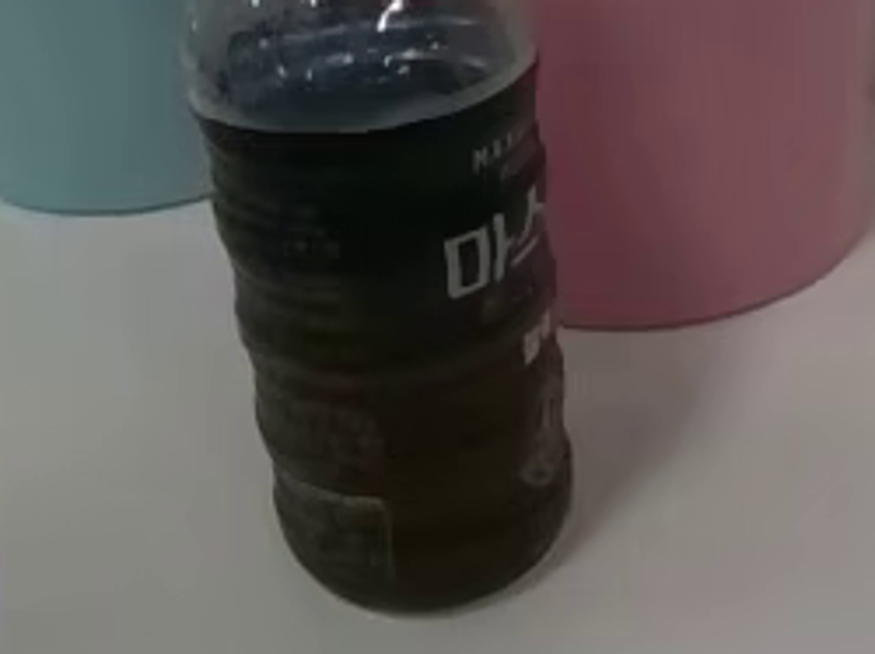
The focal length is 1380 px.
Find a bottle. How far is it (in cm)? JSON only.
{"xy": [383, 169], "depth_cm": 24.9}
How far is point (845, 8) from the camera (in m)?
0.370
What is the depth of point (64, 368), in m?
0.397
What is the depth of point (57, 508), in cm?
34.2
